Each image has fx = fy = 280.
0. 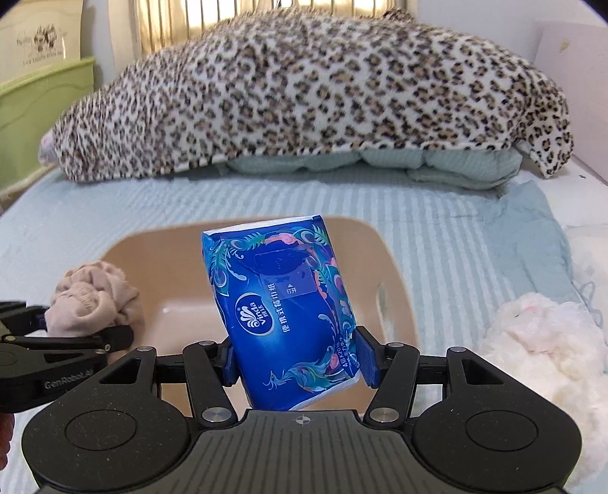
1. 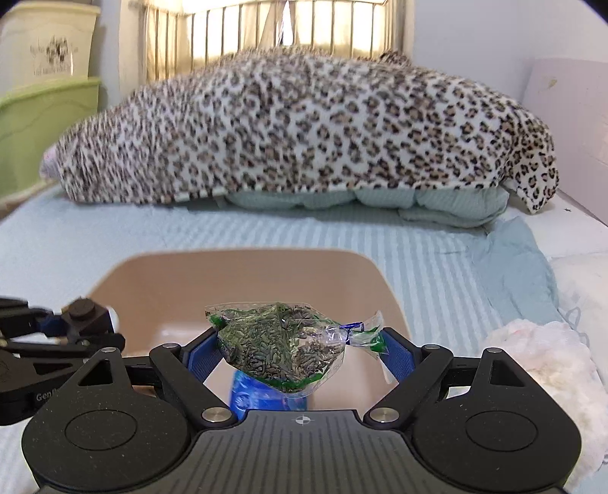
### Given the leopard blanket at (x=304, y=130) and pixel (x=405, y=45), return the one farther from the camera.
pixel (x=405, y=45)

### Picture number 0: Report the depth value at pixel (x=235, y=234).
12.3 cm

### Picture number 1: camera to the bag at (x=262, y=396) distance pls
23.0 cm

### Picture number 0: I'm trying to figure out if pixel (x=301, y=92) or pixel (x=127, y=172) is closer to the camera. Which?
pixel (x=301, y=92)

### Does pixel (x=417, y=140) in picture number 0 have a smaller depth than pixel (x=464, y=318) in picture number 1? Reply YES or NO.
NO

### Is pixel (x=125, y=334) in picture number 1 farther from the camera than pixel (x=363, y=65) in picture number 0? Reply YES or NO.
NO

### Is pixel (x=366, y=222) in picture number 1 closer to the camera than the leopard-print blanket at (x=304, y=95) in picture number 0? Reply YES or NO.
NO

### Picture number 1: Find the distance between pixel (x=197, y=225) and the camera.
57.1 cm

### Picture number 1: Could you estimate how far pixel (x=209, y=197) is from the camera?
67.1 cm

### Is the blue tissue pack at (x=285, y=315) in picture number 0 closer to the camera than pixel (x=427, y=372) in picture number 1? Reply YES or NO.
NO

